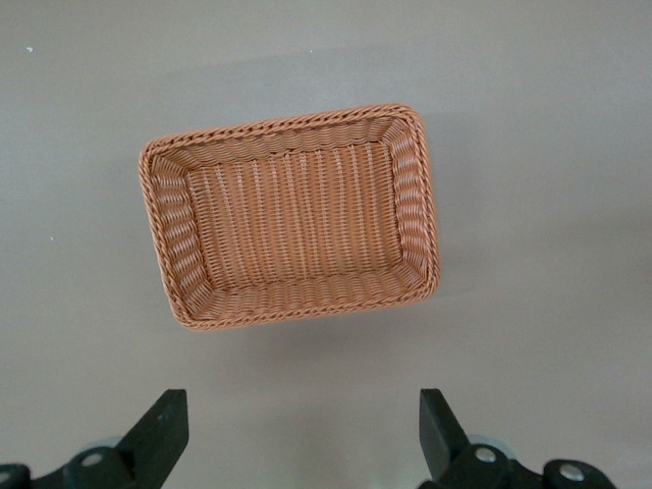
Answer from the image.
Lining up the fingers on the brown basket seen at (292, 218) means moving them 39 millimeters left and 70 millimeters up.
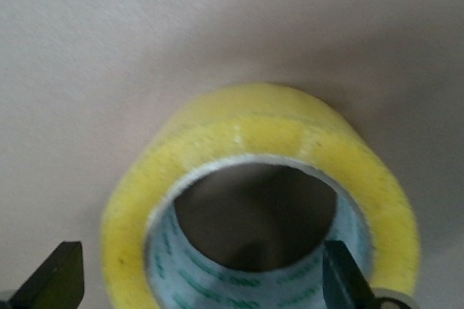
Lining up the fingers on the tape means moving them 10 millimeters left and 10 millimeters down.
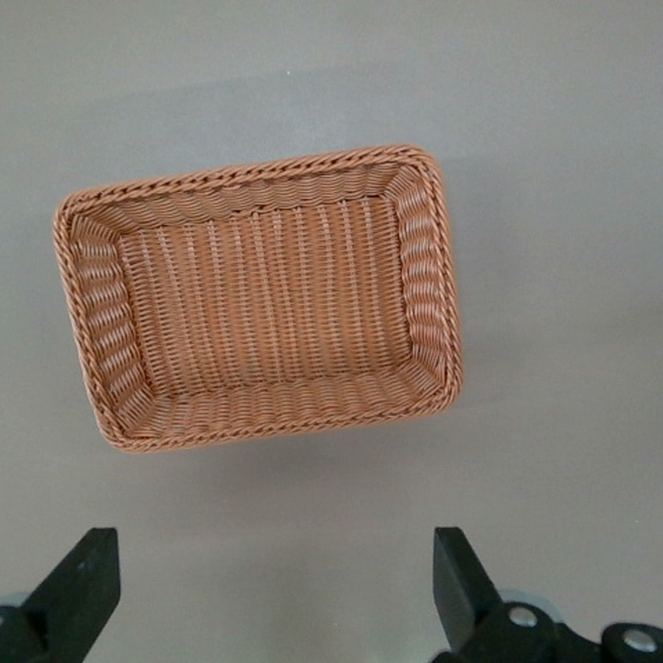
Lining up the fingers on the brown basket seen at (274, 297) means moving them 27 millimeters left and 69 millimeters up.
